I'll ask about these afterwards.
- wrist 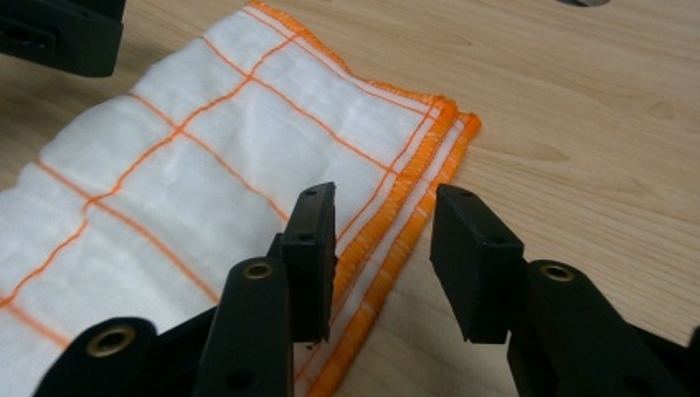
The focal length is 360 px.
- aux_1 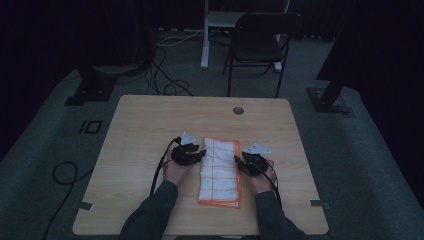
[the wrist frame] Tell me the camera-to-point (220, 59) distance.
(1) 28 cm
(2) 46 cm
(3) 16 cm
3
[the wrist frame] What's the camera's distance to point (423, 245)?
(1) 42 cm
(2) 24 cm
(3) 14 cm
3
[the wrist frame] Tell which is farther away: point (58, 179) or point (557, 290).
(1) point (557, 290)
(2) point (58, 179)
2
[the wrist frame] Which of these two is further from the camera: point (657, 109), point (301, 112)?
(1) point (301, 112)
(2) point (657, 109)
2
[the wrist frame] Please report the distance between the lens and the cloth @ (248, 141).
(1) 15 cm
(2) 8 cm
1
